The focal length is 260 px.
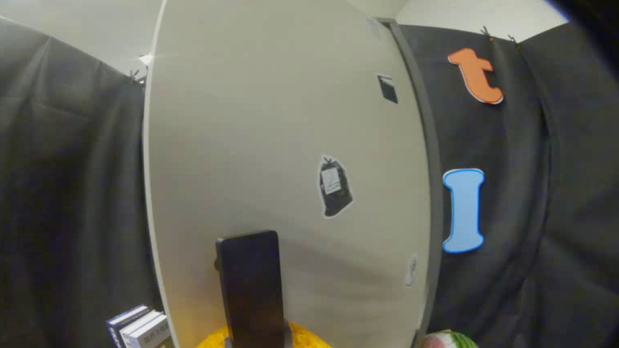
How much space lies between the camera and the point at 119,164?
0.82m

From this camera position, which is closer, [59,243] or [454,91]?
[59,243]

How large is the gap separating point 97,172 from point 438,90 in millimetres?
1201

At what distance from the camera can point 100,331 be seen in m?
0.52

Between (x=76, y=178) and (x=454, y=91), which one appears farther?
(x=454, y=91)

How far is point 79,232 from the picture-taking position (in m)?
0.59

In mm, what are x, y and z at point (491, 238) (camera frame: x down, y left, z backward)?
(209, -632, -720)

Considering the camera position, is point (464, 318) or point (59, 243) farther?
point (464, 318)

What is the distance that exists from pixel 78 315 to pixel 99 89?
0.94 meters

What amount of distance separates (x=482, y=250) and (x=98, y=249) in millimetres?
1307

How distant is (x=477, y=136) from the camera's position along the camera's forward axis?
0.74 meters

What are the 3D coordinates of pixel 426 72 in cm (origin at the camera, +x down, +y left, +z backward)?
(-41.3, -40.7, -78.4)

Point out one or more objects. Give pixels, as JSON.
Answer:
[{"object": "shoe cabinet door", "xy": [295, 142]}, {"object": "flat black handle", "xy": [250, 288]}]

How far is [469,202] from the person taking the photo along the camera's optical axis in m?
0.74

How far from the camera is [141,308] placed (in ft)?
1.69

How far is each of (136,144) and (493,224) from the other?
1.38 m

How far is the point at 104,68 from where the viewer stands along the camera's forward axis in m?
0.74

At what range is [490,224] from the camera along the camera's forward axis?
0.72 metres
